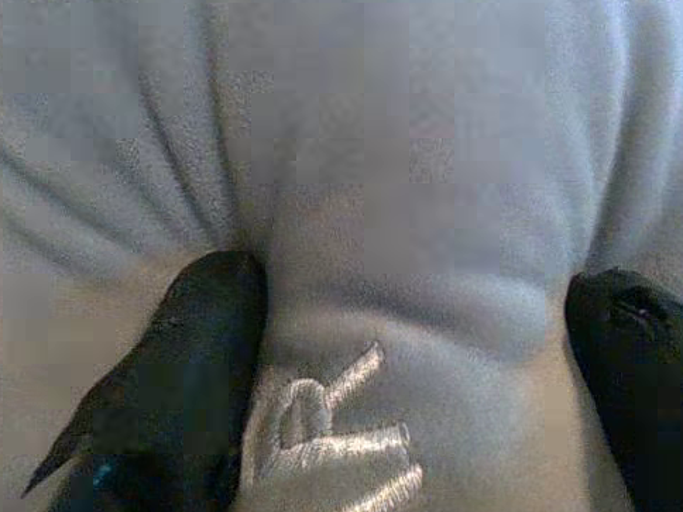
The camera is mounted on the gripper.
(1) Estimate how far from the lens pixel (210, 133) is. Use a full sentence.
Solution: Looking through the camera, pixel (210, 133) is about 4 inches away.
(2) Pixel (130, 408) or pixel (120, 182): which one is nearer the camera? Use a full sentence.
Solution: Of pixel (130, 408) and pixel (120, 182), the shallower in depth is pixel (130, 408).
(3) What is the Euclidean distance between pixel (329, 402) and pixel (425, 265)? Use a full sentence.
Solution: Pixel (329, 402) and pixel (425, 265) sit about 1 inch from each other.
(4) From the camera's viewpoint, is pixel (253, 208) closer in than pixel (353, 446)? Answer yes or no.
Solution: No
